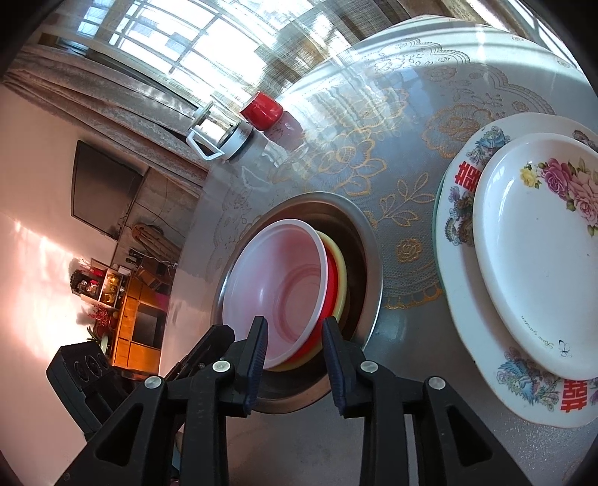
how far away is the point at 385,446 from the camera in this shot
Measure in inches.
1.6 inches

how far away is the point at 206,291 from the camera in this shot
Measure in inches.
14.8 inches

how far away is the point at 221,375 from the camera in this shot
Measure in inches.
2.9 inches

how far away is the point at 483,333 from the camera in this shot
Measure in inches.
3.1 inches

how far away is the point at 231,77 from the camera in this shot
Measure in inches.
29.4 inches

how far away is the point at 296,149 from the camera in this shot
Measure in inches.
14.2 inches

